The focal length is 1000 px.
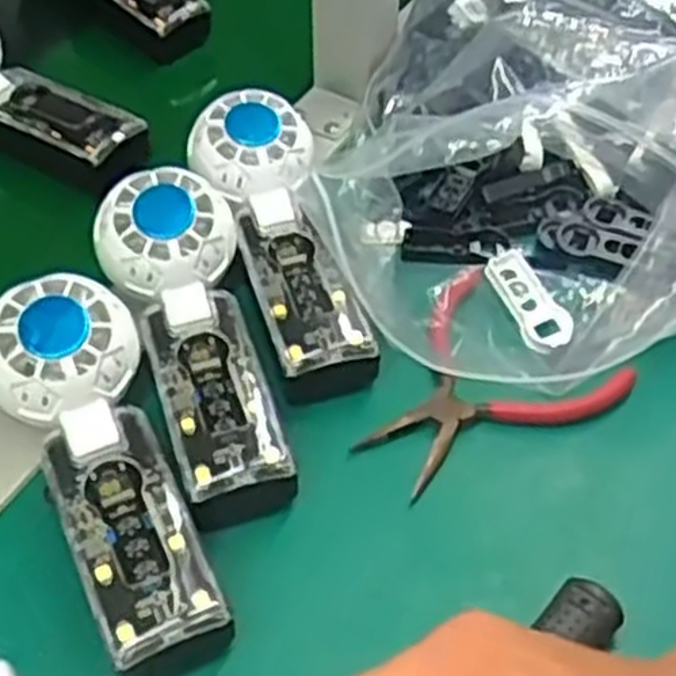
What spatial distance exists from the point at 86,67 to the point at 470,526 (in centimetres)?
44.6

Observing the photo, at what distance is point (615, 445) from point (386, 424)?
3.92 inches

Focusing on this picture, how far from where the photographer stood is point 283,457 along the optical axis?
40.0 centimetres

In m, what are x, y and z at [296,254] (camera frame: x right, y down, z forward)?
(-0.020, -0.040, 0.474)

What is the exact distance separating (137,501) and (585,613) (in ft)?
0.566

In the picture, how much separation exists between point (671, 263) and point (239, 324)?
0.694 ft

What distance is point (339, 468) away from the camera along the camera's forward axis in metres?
0.427

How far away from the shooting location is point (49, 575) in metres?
0.393

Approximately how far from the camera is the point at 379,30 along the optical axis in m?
0.597

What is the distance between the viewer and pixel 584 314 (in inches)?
18.83

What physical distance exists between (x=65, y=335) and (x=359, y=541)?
0.473 ft

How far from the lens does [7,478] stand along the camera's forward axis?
41.0 centimetres

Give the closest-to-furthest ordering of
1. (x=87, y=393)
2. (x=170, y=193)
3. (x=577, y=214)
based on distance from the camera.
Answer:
(x=87, y=393)
(x=170, y=193)
(x=577, y=214)

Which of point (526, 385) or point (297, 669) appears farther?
point (526, 385)

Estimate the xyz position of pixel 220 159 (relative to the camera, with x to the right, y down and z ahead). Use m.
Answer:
(-0.058, -0.088, 0.491)

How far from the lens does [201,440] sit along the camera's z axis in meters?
0.405

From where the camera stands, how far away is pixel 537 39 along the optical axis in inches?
20.80

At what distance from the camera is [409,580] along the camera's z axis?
1.305ft

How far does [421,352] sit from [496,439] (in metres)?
0.050

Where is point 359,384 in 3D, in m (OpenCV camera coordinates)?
(0.010, 0.020, 0.448)

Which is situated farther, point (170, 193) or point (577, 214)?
point (577, 214)

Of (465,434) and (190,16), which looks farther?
(190,16)

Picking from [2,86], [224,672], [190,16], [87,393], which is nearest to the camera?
[224,672]
